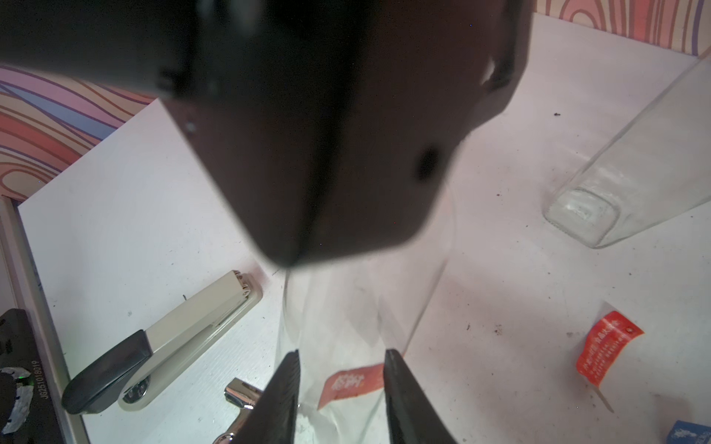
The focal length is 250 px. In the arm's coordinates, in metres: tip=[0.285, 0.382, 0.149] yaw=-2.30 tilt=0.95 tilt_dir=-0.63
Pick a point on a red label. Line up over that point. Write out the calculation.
Red label: at (613, 332)
Going straight down, the gripper lands at: (366, 361)
Offset right in the image ≈ 0.195 m
Offset up in the image ≈ 0.022 m
Image right, in the arm's axes = (cos(yaw), sin(yaw)) = (cos(-2.30), sin(-2.30)) = (-0.666, -0.746)
Image up, in the arm's axes = (-sin(yaw), cos(yaw)) = (0.746, -0.666)
Move = offset right × image right + offset up × image up = 0.195 × (-0.666, -0.746) + 0.022 × (0.746, -0.666) = (-0.113, -0.160) m
Goal = tip + move = (0.285, 0.382) + (-0.113, -0.160) = (0.172, 0.222) m
Distance to move = √((-0.113)² + (-0.160)²) = 0.196 m
Already lined up (within 0.02 m)? 0.196 ≥ 0.02, so no
